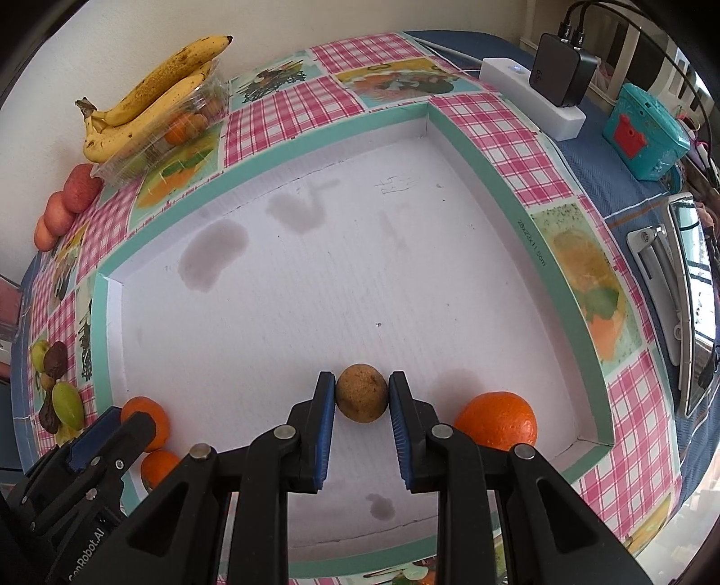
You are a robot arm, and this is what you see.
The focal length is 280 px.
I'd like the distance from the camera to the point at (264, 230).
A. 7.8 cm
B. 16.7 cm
B

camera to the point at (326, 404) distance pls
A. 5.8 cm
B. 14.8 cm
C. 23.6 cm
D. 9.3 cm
D

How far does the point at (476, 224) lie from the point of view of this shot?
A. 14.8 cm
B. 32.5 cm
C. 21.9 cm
A

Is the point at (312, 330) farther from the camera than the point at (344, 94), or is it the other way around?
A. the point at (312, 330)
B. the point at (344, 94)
B

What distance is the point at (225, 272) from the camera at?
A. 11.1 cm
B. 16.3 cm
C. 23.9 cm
B

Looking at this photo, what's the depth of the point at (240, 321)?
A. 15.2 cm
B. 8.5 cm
A

